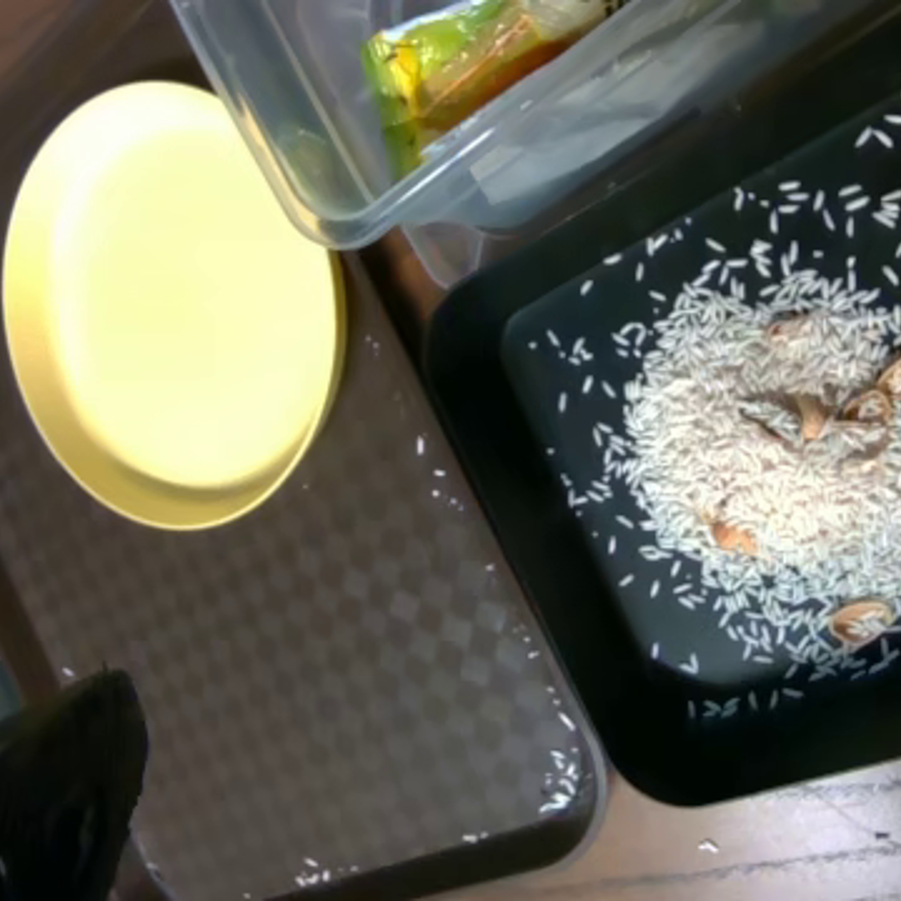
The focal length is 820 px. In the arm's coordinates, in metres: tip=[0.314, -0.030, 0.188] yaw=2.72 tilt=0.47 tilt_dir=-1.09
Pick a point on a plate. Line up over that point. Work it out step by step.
Plate: at (171, 291)
Where the gripper would land: (752, 477)
Offset right in the image ≈ -0.252 m
Offset up in the image ≈ 0.066 m
Image right, in the arm's axes = (cos(yaw), sin(yaw)) = (cos(2.72), sin(2.72)) = (-0.912, 0.409)
Image up, in the arm's axes = (-sin(yaw), cos(yaw)) = (-0.409, -0.912)
Move = offset right × image right + offset up × image up = -0.252 × (-0.912, 0.409) + 0.066 × (-0.409, -0.912) = (0.203, -0.163) m
Target = tip + move = (0.314, -0.030) + (0.203, -0.163) = (0.517, -0.193) m
Distance to move = √(0.203² + (-0.163)²) = 0.260 m
Already lined up (within 0.02 m)? 0.260 ≥ 0.02, so no
